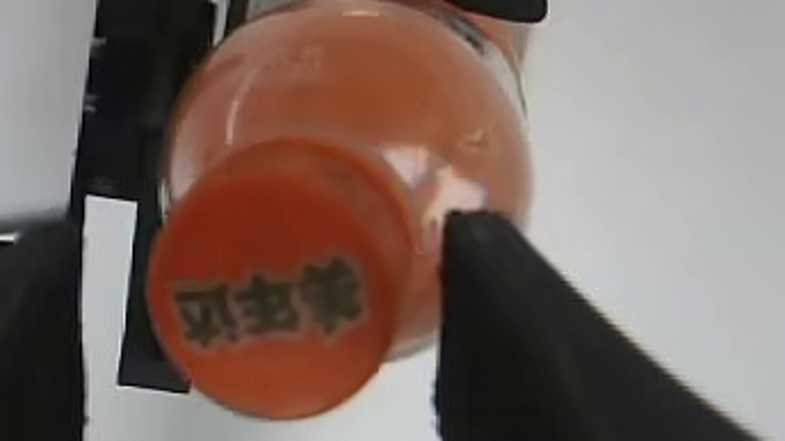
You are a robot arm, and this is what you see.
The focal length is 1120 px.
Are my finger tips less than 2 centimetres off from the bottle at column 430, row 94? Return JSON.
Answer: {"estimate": false}
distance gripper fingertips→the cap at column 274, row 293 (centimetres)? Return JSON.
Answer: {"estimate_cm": 0.3}
